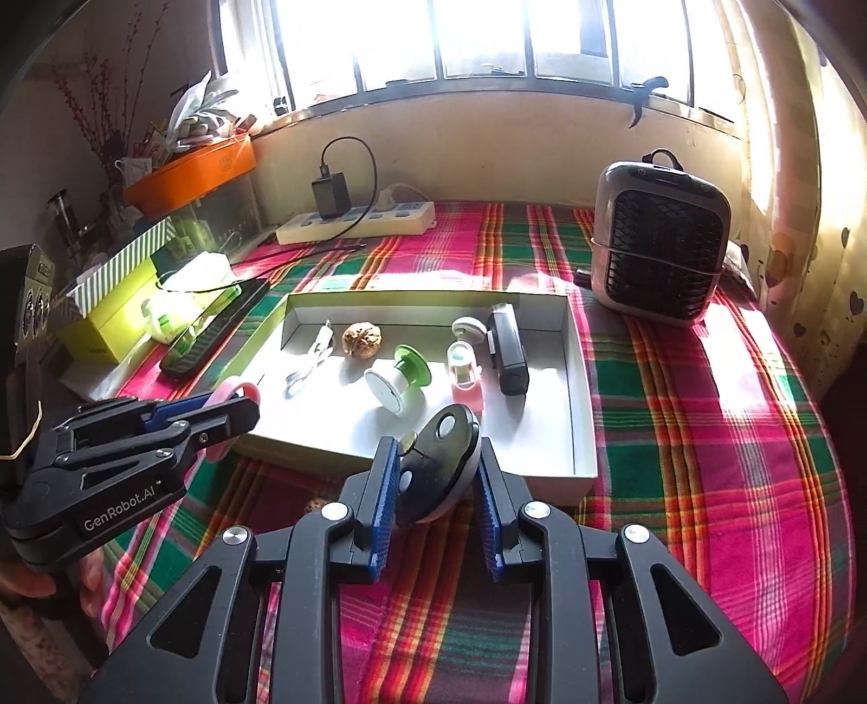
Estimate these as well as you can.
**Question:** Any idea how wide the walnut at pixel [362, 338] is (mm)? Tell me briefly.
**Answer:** The span of the walnut at pixel [362, 338] from edge to edge is 30 millimeters.

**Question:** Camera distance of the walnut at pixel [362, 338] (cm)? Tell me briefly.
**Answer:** The range from the camera to the walnut at pixel [362, 338] is 24.4 centimeters.

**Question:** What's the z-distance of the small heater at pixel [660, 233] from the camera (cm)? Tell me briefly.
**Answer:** Along the camera's viewing axis, the small heater at pixel [660, 233] is 19.5 centimeters out.

